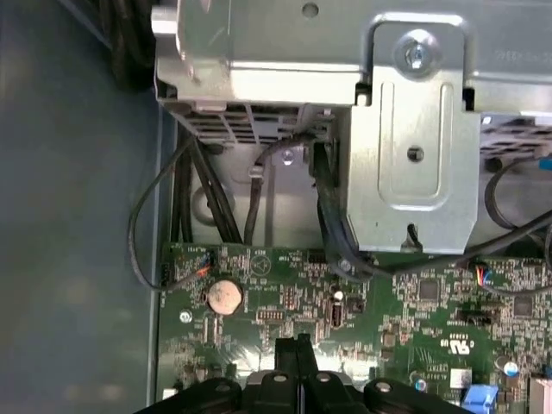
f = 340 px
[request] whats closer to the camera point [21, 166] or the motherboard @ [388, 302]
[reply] point [21, 166]
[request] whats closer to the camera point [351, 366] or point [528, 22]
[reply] point [528, 22]
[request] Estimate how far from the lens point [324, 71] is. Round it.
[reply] 5 inches
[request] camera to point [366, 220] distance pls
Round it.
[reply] 5 inches
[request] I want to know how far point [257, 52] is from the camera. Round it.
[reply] 5 inches
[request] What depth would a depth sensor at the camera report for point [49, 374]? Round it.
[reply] 4 inches
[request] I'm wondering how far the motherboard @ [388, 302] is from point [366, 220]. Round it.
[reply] 4 inches
